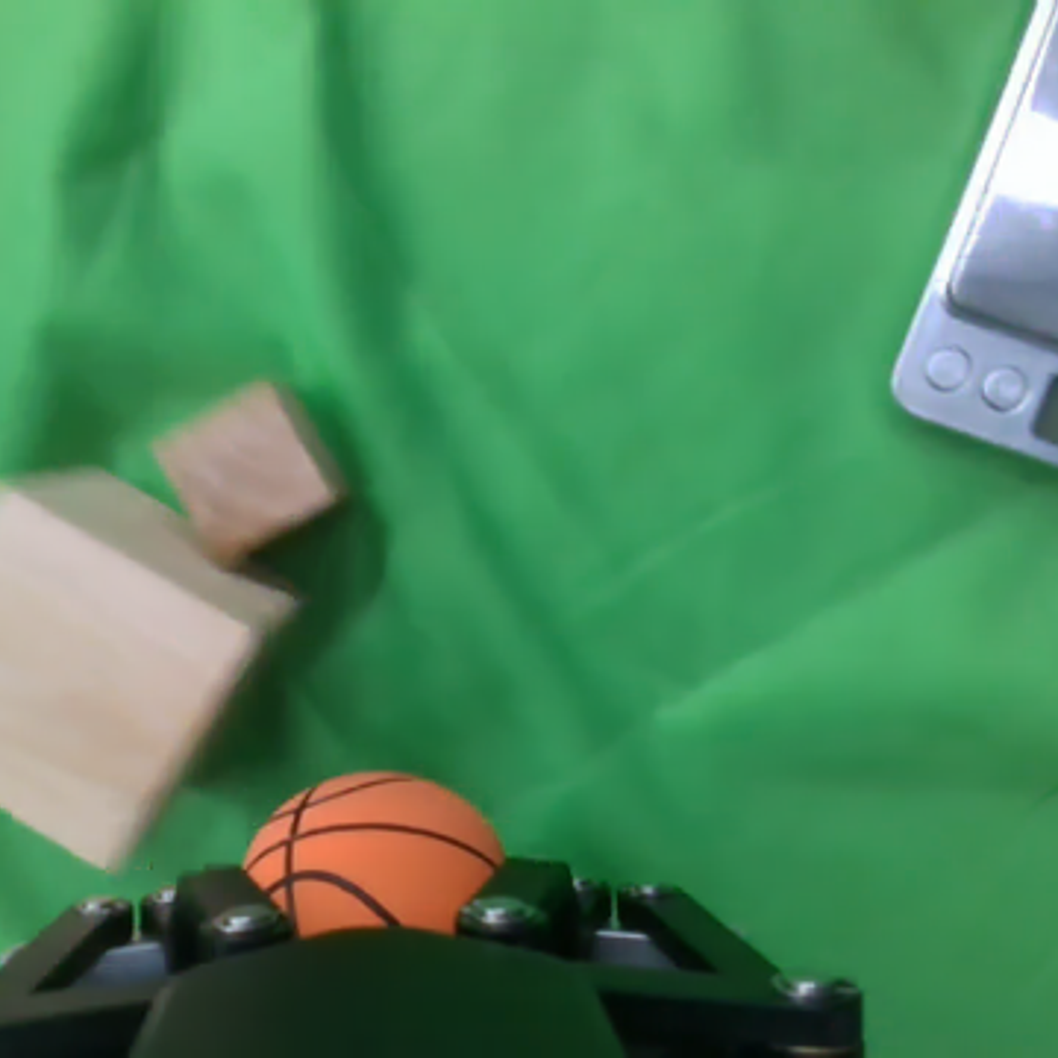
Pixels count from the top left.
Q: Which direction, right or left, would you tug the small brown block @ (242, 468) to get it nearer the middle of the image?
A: Right
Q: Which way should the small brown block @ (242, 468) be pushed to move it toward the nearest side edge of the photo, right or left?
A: Left
